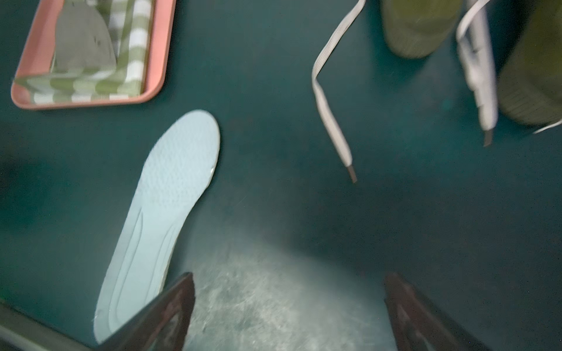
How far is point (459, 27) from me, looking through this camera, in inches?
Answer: 9.5 in
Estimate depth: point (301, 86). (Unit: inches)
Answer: 9.8 in
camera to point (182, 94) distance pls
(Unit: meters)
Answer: 0.265 m
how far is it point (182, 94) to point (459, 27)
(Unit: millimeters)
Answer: 359 mm
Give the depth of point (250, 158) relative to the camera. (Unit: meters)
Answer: 0.234 m
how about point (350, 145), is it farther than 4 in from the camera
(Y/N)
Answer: Y
